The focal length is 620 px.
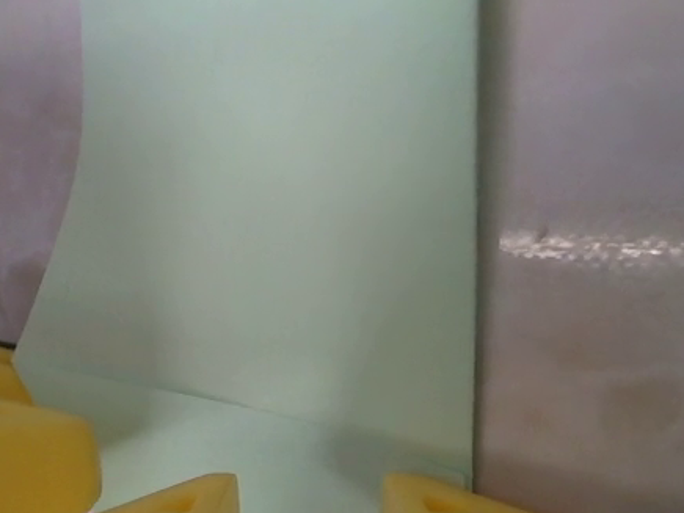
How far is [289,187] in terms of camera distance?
0.103 meters

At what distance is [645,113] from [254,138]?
0.199 ft

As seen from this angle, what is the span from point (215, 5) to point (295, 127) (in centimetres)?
3.0

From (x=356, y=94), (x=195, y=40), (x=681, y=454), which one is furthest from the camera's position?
(x=195, y=40)

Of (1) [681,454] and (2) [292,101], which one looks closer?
(1) [681,454]

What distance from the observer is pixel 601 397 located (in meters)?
0.077

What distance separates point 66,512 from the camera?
9.9 centimetres

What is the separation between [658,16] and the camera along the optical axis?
0.072 metres

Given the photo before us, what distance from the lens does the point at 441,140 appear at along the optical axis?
0.087m

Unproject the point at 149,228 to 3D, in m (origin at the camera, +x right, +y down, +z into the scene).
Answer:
(-0.040, -0.006, 0.126)

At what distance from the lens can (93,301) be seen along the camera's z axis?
13.9cm

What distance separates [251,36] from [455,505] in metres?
0.081

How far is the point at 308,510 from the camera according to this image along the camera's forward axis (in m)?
0.103

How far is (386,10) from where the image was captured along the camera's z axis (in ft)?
0.297

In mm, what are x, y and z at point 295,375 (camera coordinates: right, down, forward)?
(-8, 20, 103)

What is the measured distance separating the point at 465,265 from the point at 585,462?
0.029 m

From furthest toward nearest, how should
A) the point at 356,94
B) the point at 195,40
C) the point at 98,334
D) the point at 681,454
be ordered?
the point at 98,334
the point at 195,40
the point at 356,94
the point at 681,454

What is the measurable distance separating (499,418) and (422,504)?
0.016 m

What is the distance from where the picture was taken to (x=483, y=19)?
83mm

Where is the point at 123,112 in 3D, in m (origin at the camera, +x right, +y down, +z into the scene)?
(-0.047, -0.031, 0.130)

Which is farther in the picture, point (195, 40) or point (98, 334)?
point (98, 334)

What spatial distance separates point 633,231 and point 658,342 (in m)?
0.013

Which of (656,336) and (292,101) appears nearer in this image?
(656,336)
